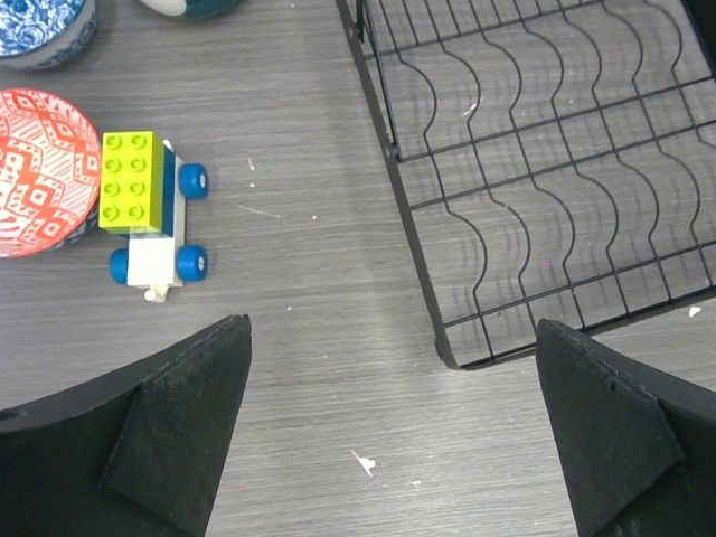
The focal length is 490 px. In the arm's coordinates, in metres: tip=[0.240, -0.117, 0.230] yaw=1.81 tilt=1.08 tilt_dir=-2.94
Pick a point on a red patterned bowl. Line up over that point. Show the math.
Red patterned bowl: pixel (13, 150)
Spot straight below the gripper: (377, 356)
Error right in the picture: about -0.271 m
Error up in the picture: about 0.147 m
Picture right, in the arm's axes = (cos(yaw), sin(yaw)) = (cos(1.81), sin(1.81)) = (-0.237, 0.972)
Picture up, in the arm's axes = (-sin(yaw), cos(yaw)) = (-0.972, -0.237)
Move = error right * picture right + error up * picture up = -0.271 * (-0.237, 0.972) + 0.147 * (-0.972, -0.237) = (-0.079, -0.298) m
Goal = tip + move = (0.240, -0.117) + (-0.079, -0.298) = (0.161, -0.415) m
Distance to move = sqrt((-0.079)^2 + (-0.298)^2) = 0.308 m
Lined up to begin with (within 0.02 m)? 0.308 >= 0.02, so no
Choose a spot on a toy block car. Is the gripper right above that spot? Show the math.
Toy block car: pixel (151, 181)
Spot straight below the gripper: (377, 356)
Error right in the picture: about -0.148 m
Error up in the picture: about 0.107 m
Picture right, in the arm's axes = (cos(yaw), sin(yaw)) = (cos(1.81), sin(1.81)) = (-0.237, 0.972)
Picture up, in the arm's axes = (-sin(yaw), cos(yaw)) = (-0.972, -0.237)
Move = error right * picture right + error up * picture up = -0.148 * (-0.237, 0.972) + 0.107 * (-0.972, -0.237) = (-0.069, -0.169) m
Goal = tip + move = (0.240, -0.117) + (-0.069, -0.169) = (0.171, -0.286) m
Distance to move = sqrt((-0.069)^2 + (-0.169)^2) = 0.183 m
Lined up (within 0.02 m)? 0.183 >= 0.02, so no
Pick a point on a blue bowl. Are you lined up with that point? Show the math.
Blue bowl: pixel (26, 34)
Spot straight below the gripper: (377, 356)
Error right in the picture: about -0.278 m
Error up in the picture: about 0.247 m
Picture right, in the arm's axes = (cos(yaw), sin(yaw)) = (cos(1.81), sin(1.81)) = (-0.237, 0.972)
Picture up, in the arm's axes = (-sin(yaw), cos(yaw)) = (-0.972, -0.237)
Move = error right * picture right + error up * picture up = -0.278 * (-0.237, 0.972) + 0.247 * (-0.972, -0.237) = (-0.174, -0.329) m
Goal = tip + move = (0.240, -0.117) + (-0.174, -0.329) = (0.066, -0.446) m
Distance to move = sqrt((-0.174)^2 + (-0.329)^2) = 0.372 m
Lined up (within 0.02 m)? 0.372 >= 0.02, so no
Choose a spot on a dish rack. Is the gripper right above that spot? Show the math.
Dish rack: pixel (612, 195)
Spot straight below the gripper: (377, 356)
Error right in the picture: about 0.186 m
Error up in the picture: about 0.125 m
Picture right, in the arm's axes = (cos(yaw), sin(yaw)) = (cos(1.81), sin(1.81)) = (-0.237, 0.972)
Picture up, in the arm's axes = (-sin(yaw), cos(yaw)) = (-0.972, -0.237)
Move = error right * picture right + error up * picture up = 0.186 * (-0.237, 0.972) + 0.125 * (-0.972, -0.237) = (-0.166, 0.151) m
Goal = tip + move = (0.240, -0.117) + (-0.166, 0.151) = (0.074, 0.034) m
Distance to move = sqrt((-0.166)^2 + 0.151^2) = 0.224 m
Lined up (within 0.02 m)? 0.224 >= 0.02, so no
